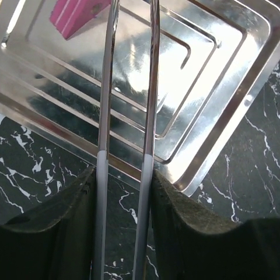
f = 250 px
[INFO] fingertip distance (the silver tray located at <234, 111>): 19.2 cm
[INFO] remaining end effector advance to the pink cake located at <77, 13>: 20.8 cm
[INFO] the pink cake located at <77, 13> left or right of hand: left
